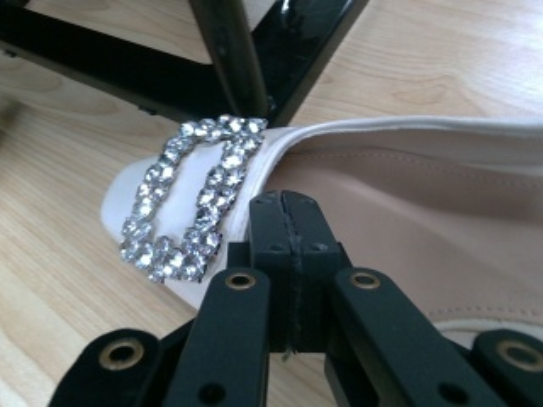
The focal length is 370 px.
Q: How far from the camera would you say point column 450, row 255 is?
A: 11 cm
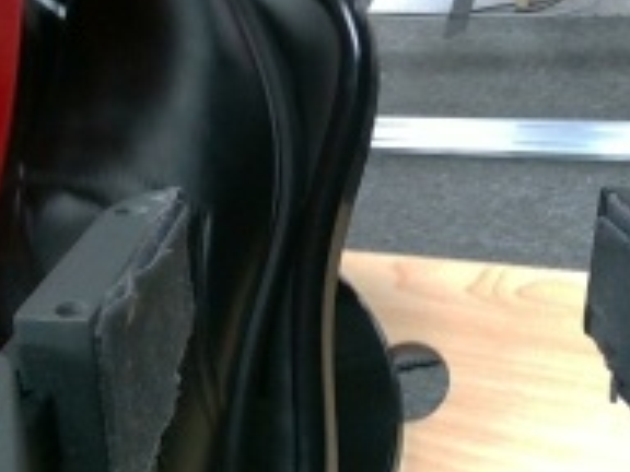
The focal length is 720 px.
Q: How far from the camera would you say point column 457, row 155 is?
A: 141 cm
